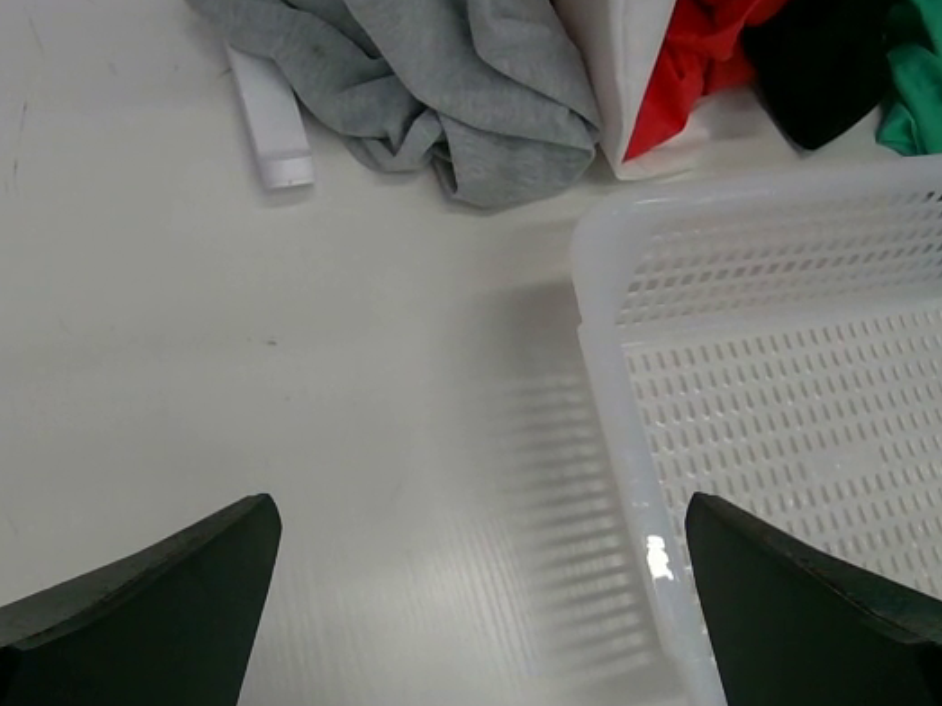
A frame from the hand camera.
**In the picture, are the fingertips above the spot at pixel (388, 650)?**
yep

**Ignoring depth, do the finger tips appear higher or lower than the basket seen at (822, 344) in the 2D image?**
lower

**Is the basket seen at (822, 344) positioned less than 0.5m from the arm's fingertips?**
yep

